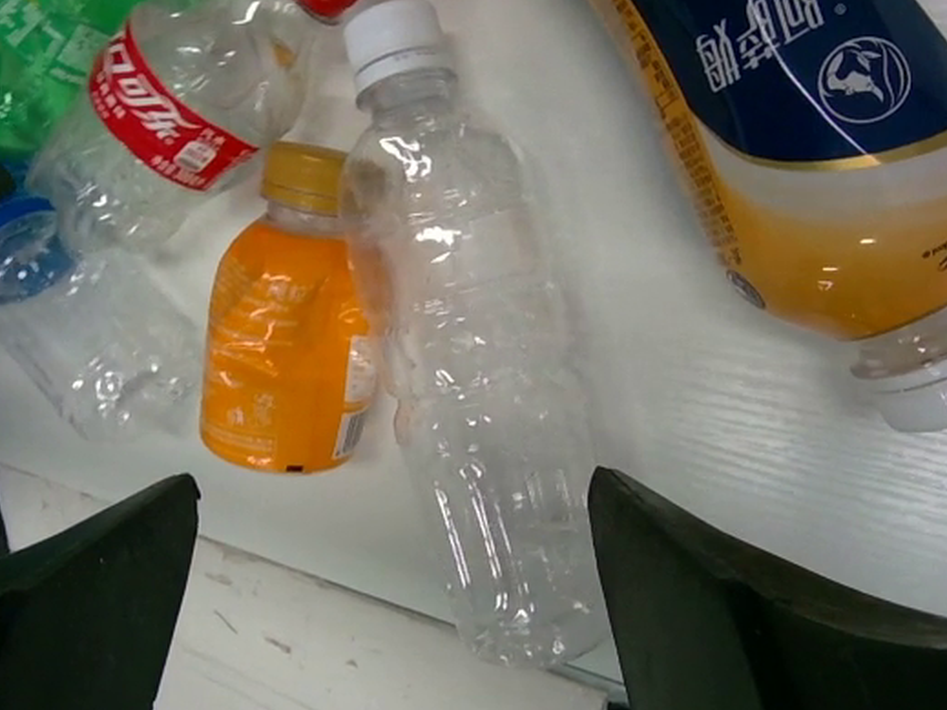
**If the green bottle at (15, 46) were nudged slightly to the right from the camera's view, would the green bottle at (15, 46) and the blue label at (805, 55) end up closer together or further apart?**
closer together

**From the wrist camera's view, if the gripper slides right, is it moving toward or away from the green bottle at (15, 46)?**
away from

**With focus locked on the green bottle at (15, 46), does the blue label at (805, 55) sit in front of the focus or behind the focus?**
in front of the focus

